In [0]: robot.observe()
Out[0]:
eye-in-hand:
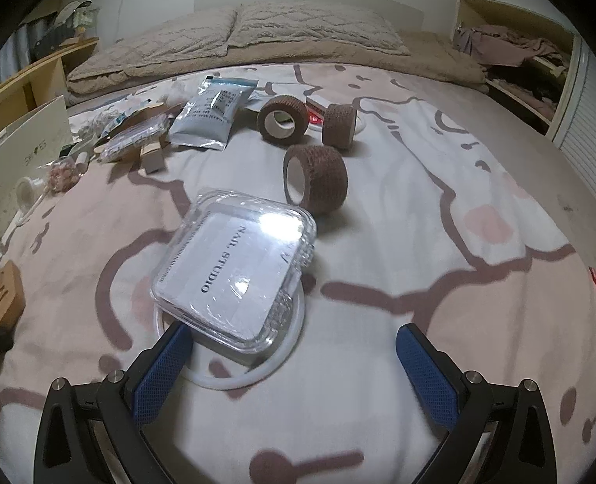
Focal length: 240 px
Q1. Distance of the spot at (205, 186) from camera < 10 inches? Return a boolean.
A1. True

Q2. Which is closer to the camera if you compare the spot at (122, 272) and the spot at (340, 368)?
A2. spot at (340, 368)

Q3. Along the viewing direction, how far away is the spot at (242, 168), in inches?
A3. 7.2

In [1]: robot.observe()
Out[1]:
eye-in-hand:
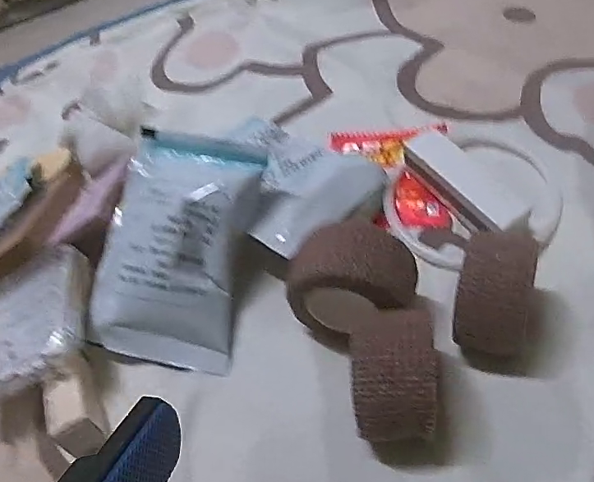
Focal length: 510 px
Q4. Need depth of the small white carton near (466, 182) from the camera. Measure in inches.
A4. 8.0

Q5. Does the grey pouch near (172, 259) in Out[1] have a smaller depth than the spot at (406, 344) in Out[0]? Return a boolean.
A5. False

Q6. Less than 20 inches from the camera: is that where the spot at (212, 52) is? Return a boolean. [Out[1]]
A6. True

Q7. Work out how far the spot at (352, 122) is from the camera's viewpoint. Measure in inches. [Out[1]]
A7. 11.0

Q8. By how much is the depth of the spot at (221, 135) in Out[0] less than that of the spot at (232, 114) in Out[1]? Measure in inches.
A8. 4.3

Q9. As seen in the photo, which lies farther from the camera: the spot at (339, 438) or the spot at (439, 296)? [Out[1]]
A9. spot at (439, 296)

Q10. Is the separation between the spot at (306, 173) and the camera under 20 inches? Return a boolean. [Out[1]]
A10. True

